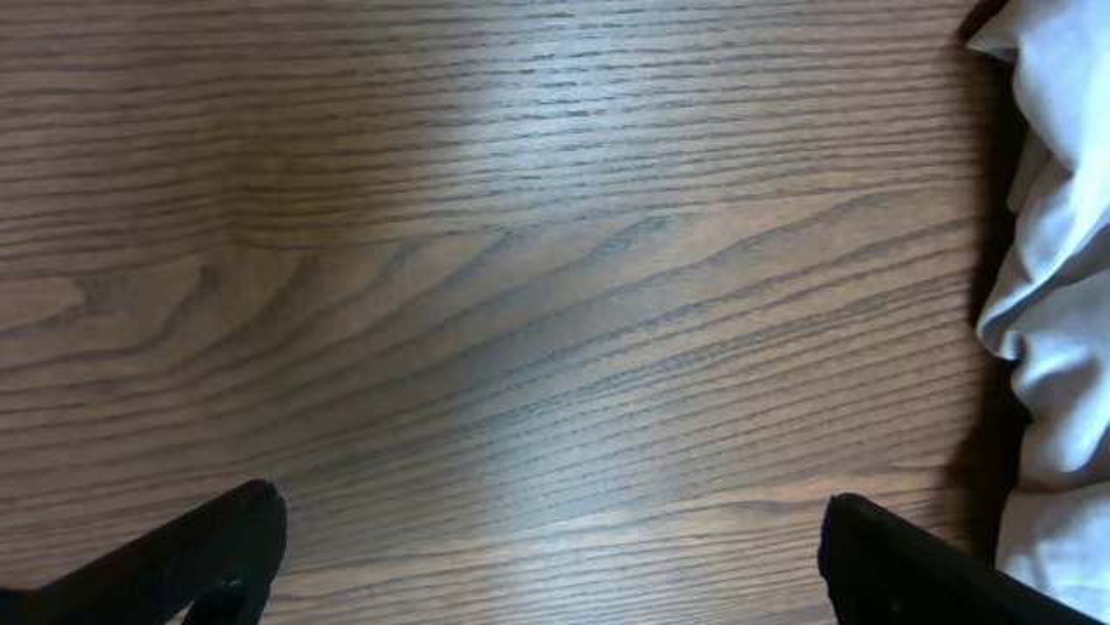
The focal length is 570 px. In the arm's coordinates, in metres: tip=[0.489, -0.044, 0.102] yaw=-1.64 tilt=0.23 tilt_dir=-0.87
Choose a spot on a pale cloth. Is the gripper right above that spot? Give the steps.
Pale cloth: at (1046, 313)
Going straight down, the gripper lands at: (503, 319)
Gap right in the picture ≈ 0.212 m
Gap up in the picture ≈ -0.001 m
Picture right, in the arm's axes = (cos(yaw), sin(yaw)) = (cos(-1.64), sin(-1.64)) = (-0.069, -0.998)
Picture up, in the arm's axes = (-sin(yaw), cos(yaw)) = (0.998, -0.069)
Move = gap right · picture right + gap up · picture up = 0.212 · (-0.069, -0.998) + (-0.001) · (0.998, -0.069) = (-0.016, -0.212) m
New position = tip + move = (0.489, -0.044) + (-0.016, -0.212) = (0.473, -0.256) m
Length of the move = √((-0.016)² + (-0.212)²) = 0.213 m
Lined up (within 0.02 m)? 0.213 ≥ 0.02, so no
